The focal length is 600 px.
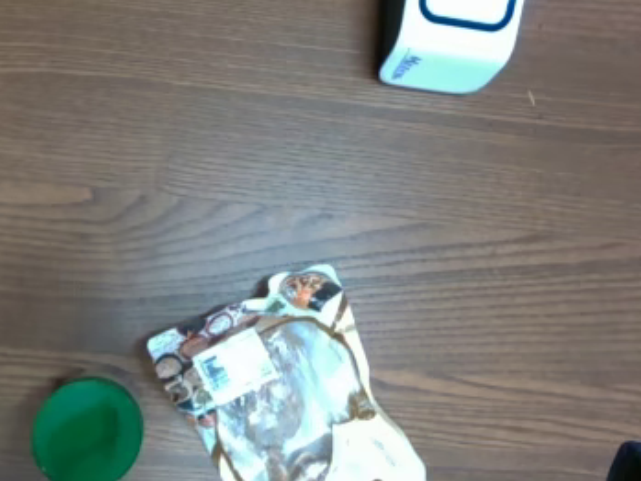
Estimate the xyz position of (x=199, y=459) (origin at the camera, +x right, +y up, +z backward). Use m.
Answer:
(-0.090, -0.163, -0.428)

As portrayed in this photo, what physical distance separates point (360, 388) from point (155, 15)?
1.080 feet

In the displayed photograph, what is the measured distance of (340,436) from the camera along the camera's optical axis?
1.428ft

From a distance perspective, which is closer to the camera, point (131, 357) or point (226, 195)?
point (131, 357)

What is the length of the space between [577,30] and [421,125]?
0.175 metres

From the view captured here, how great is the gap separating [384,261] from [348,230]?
0.039m

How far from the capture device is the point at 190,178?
0.454 m

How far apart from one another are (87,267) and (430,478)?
1.023 feet

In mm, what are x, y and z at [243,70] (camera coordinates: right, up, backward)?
(-63, 135, -477)

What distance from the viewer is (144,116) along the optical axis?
1.477 feet

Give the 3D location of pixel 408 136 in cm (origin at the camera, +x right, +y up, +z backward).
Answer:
(7.0, 8.4, -50.8)

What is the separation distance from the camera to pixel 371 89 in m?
0.505

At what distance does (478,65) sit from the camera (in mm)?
476

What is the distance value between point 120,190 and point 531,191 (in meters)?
0.339

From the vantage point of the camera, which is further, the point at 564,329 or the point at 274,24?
the point at 564,329

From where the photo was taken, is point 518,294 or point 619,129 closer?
point 518,294

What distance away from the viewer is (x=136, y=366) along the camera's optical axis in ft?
1.390

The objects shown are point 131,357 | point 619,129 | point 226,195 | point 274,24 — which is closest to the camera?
point 131,357

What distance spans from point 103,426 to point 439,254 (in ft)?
0.969

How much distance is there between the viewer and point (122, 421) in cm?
33.9

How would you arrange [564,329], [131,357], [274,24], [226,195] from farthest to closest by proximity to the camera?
[564,329], [274,24], [226,195], [131,357]

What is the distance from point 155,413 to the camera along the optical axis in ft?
1.388

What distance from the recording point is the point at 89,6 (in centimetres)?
45.0
